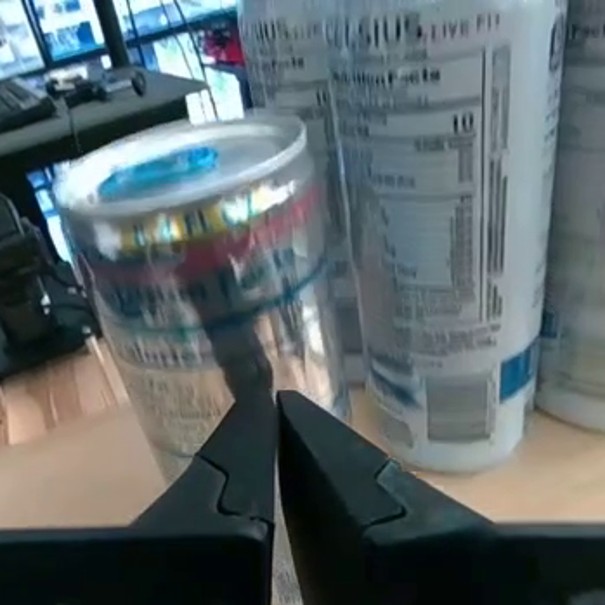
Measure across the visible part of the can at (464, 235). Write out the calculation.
True size ≈ 5.0 cm
Endpoints: (356, 235), (546, 235)
Size in the image = 546 - 356 = 190 px
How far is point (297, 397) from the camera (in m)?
0.099
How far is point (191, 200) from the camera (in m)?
0.091
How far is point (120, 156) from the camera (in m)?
0.112
